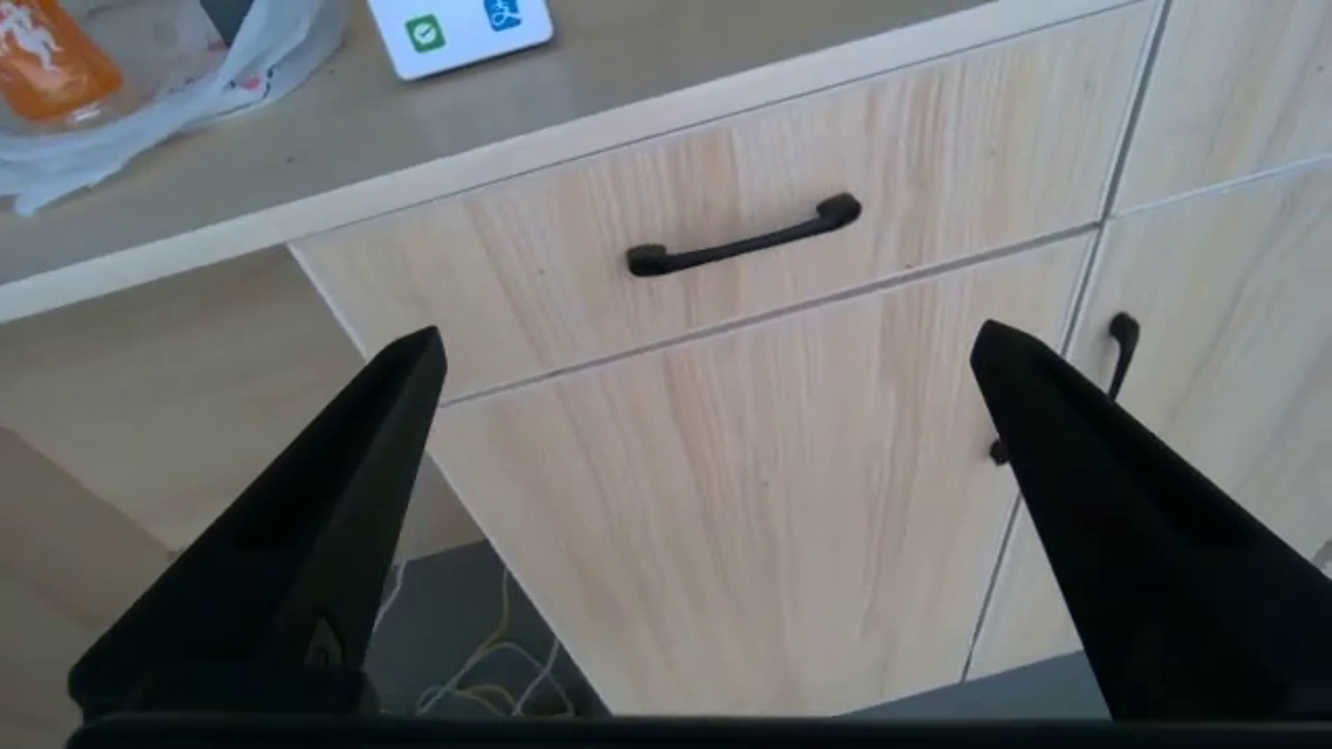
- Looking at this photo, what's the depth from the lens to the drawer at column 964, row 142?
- 38.2 centimetres
